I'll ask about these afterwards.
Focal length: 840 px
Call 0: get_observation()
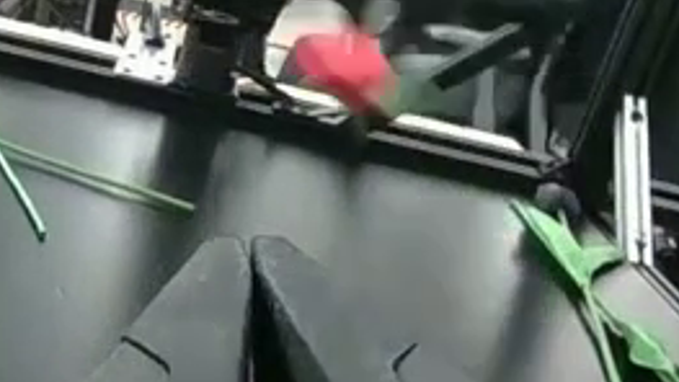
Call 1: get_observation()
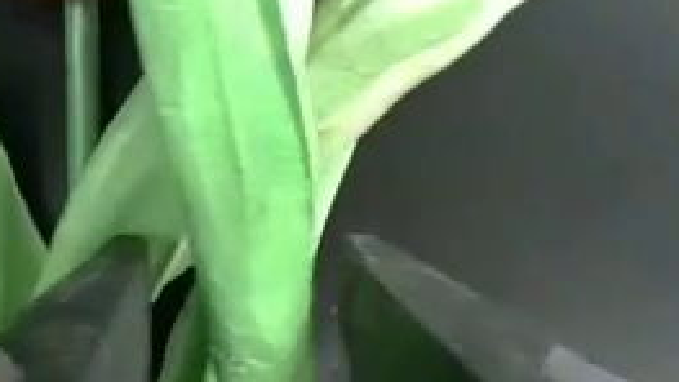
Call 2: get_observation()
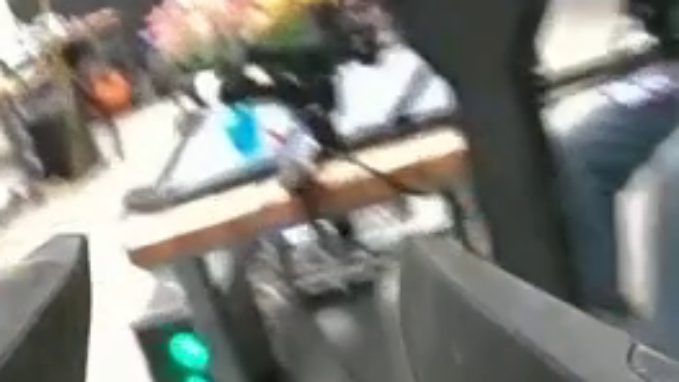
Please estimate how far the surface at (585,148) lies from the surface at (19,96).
444.7 cm
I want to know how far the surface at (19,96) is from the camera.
538.3 cm
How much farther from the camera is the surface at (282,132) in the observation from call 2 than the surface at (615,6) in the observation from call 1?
156.0 cm
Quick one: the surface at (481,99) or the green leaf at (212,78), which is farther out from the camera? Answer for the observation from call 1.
the surface at (481,99)
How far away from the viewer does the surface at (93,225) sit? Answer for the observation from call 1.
10.4 cm
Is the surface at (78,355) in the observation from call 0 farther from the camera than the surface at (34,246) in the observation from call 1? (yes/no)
yes
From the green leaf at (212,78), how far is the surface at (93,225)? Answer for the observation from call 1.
2.9 cm
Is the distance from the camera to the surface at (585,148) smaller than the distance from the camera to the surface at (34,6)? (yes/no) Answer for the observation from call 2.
yes
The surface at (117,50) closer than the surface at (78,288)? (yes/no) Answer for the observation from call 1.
no
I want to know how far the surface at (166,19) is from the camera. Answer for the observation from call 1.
8.5 cm
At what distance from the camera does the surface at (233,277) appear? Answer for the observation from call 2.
179.2 cm
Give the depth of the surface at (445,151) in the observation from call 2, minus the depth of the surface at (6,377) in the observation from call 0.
114.1 cm
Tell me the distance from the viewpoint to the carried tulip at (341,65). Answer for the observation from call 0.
44.4 cm
